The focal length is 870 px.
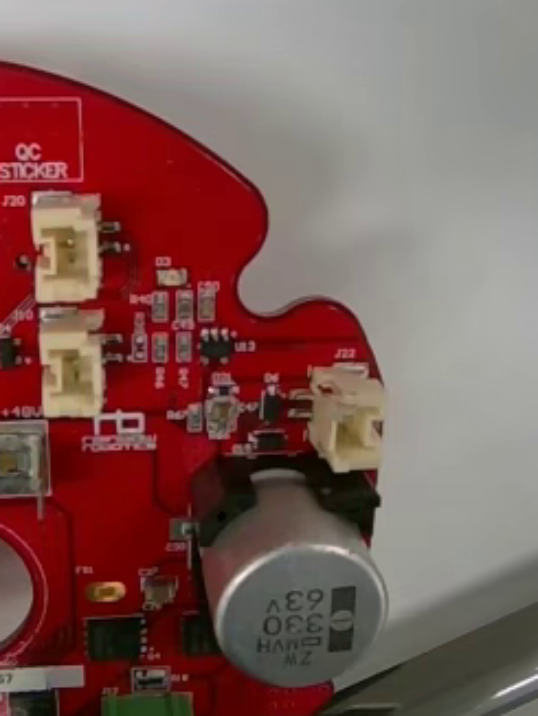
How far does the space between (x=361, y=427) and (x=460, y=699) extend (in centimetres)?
6.5

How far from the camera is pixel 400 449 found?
121 millimetres

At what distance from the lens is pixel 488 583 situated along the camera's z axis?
13.6 cm

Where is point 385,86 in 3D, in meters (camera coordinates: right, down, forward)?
(0.013, -0.031, 0.101)

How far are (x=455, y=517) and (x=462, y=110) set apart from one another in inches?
2.25

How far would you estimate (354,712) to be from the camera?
0.438 ft

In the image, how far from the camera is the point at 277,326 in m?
0.091

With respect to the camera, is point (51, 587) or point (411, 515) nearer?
point (51, 587)

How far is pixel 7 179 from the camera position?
0.078 metres

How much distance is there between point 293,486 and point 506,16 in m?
0.058

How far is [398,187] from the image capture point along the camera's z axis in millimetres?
106

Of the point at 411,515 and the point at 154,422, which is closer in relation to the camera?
the point at 154,422

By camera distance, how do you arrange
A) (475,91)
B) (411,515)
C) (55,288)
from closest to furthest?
(55,288) < (475,91) < (411,515)

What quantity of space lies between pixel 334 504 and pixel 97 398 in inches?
1.06

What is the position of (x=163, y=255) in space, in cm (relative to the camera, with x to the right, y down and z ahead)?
(-1.0, -1.0, 8.5)

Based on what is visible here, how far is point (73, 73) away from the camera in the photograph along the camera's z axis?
91 mm

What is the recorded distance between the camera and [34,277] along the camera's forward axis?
3.23 inches

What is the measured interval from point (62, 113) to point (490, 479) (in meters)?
0.082

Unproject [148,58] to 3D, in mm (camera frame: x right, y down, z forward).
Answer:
(-13, -32, 93)

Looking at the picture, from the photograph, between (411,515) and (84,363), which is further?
(411,515)

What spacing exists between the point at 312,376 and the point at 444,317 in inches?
1.13

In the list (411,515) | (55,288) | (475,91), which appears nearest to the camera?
(55,288)

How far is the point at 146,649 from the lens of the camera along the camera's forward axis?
0.331 feet
